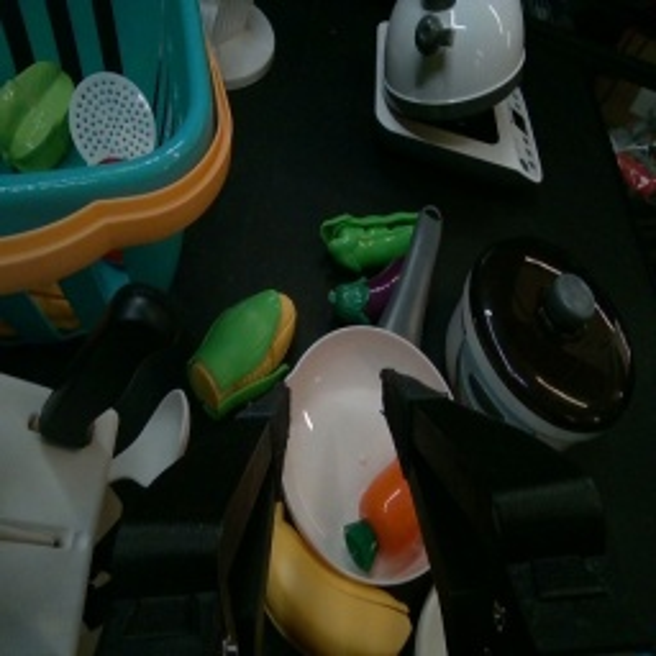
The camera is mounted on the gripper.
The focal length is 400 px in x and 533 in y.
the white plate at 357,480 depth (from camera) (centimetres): 23.5
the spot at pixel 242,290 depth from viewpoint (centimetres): 28.4
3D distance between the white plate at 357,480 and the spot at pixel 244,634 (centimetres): 14.3
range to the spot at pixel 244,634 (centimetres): 9.7
